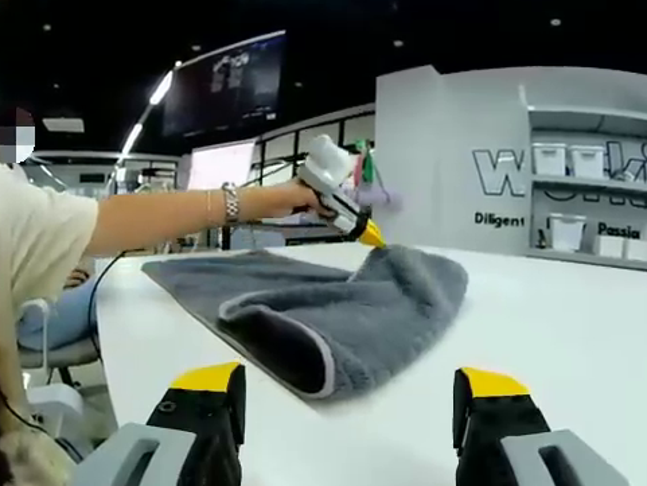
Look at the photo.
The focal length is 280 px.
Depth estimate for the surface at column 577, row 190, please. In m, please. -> Maybe 1.771 meters.
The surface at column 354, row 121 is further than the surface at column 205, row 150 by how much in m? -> 3.102 meters behind.
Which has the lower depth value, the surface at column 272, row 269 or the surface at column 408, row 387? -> Should be the surface at column 408, row 387.
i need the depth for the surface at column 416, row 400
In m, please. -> 0.160 meters from the camera.
